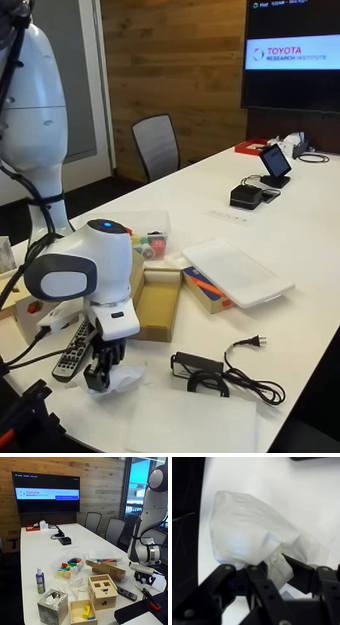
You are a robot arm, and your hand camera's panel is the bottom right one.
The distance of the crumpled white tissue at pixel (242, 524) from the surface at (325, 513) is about 4.0 inches.
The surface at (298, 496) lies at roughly 7.5 inches from the camera.
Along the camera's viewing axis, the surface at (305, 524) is 7.8 inches out.
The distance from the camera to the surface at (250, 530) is 5.5 inches.
